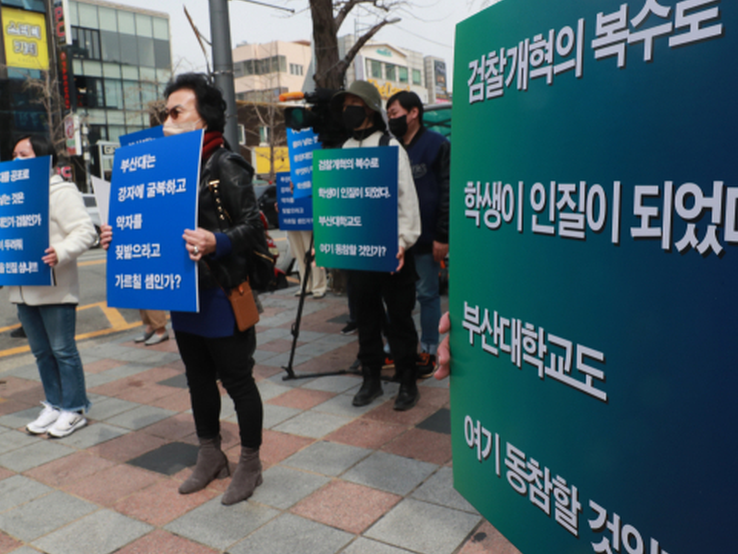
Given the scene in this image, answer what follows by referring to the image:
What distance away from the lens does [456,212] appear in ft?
5.58

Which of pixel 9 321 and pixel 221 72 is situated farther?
pixel 9 321

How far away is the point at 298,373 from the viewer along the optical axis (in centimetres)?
524

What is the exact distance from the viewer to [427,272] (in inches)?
186

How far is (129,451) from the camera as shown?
3.80 meters

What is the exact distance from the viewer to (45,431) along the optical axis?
4163 millimetres

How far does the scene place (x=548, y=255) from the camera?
1.30 m

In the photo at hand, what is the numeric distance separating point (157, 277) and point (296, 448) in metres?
1.44

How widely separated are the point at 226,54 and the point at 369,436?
415cm

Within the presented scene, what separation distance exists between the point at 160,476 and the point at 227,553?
3.28 feet

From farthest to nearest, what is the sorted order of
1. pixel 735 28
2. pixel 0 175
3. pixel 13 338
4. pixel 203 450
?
pixel 13 338 → pixel 0 175 → pixel 203 450 → pixel 735 28

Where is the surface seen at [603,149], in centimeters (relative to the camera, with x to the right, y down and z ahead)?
(42, -23, 111)

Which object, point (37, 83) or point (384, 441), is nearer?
point (384, 441)

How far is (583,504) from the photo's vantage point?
4.22ft

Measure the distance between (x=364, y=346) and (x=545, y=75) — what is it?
331 cm

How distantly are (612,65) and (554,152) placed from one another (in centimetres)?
22

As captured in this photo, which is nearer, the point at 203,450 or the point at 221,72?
the point at 203,450

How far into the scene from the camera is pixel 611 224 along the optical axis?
3.65ft

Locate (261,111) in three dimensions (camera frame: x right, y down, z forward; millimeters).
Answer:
(-7795, -12022, 44057)

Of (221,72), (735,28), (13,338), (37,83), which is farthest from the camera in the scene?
(37,83)

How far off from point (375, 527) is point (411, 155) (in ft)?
9.04

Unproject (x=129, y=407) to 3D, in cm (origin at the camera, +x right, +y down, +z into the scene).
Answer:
(-181, 98, 462)

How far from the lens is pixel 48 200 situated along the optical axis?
381 cm
